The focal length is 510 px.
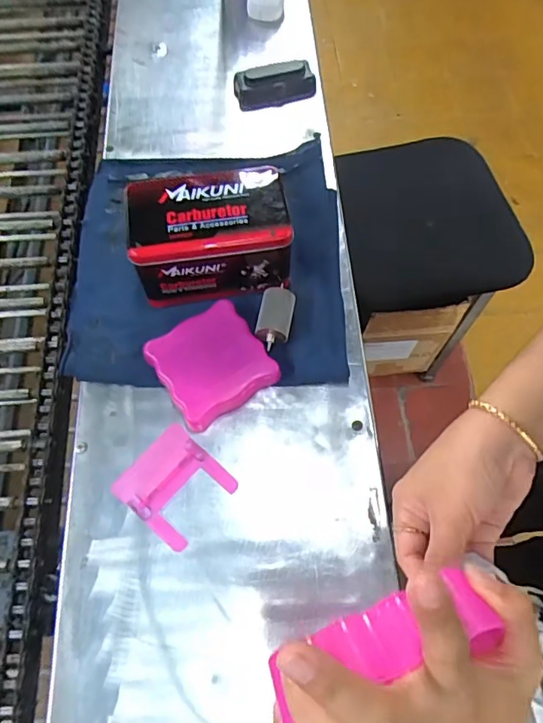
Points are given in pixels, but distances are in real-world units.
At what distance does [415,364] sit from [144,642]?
0.891 meters

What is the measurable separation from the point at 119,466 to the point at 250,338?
0.180 metres

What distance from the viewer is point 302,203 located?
1.974 ft

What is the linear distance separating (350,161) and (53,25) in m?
0.542

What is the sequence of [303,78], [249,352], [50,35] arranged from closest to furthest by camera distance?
[249,352] < [303,78] < [50,35]

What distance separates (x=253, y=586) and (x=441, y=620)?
0.288 m

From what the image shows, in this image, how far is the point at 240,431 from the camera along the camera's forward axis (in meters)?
0.505

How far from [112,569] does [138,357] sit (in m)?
0.207

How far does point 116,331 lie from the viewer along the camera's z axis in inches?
21.22

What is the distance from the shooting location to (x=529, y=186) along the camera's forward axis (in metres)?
1.599

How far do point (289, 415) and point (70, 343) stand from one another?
9.62 inches

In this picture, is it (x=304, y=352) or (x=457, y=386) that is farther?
(x=457, y=386)

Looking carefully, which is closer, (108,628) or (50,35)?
(108,628)

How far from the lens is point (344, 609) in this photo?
1.421ft

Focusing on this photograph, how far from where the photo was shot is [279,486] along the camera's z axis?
1.583 feet

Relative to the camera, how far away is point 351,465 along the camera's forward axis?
1.609 ft

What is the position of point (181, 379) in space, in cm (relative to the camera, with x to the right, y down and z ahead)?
(-8.9, 1.8, 50.2)

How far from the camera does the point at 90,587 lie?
443 mm

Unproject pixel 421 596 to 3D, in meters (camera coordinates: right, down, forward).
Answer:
(0.055, 0.086, 0.185)

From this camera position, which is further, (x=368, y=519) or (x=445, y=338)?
(x=445, y=338)

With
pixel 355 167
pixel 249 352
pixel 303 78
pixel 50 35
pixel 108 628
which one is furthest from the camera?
pixel 355 167

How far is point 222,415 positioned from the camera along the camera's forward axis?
513 mm

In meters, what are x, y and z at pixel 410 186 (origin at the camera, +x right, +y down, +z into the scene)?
(0.266, -0.335, 0.970)
